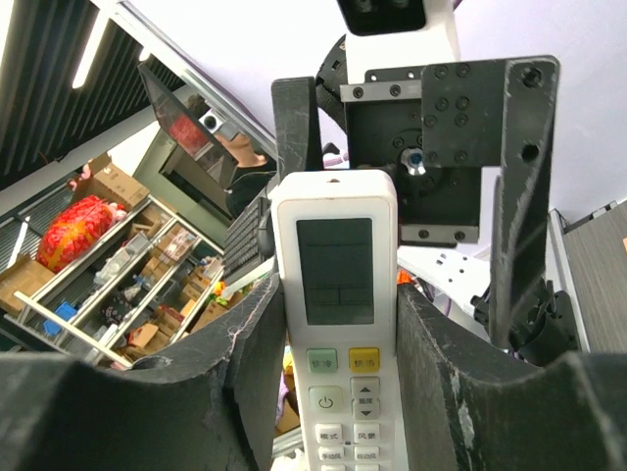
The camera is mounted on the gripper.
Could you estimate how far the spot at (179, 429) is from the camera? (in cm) roughly 5.6 centimetres
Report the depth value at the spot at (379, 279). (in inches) roughly 4.7 inches
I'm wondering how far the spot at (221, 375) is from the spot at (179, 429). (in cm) roughly 1.0 centimetres
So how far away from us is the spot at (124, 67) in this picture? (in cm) roughly 417.6 centimetres
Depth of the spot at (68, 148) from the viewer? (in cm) roughly 440.0 centimetres
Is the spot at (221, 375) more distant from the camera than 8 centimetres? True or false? false
